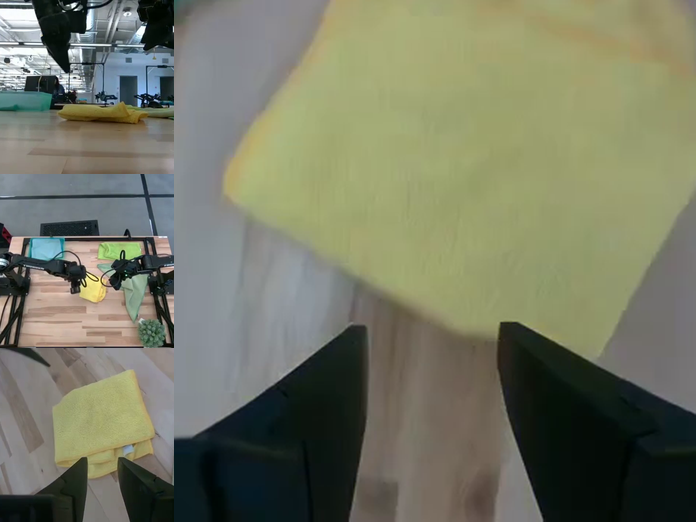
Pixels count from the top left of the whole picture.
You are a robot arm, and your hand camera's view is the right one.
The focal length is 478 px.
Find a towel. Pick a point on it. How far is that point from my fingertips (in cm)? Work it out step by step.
Where the fingertips would meet: at (431, 345), depth ≈ 11.0 cm
Towel: at (485, 168), depth ≈ 19.8 cm
Forward = object depth − fingertip depth = 19.8 − 11.0 = 8.8 cm
Right of the fingertips ≈ 3.1 cm
Down from the fingertips ≈ -5.8 cm
Total distance = √(forward² + right² + down²) = √(8.8² + 3.1² + (-5.8)²) = 11.0 cm
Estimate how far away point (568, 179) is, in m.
0.194
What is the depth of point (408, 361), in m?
0.215
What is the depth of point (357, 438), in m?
0.090
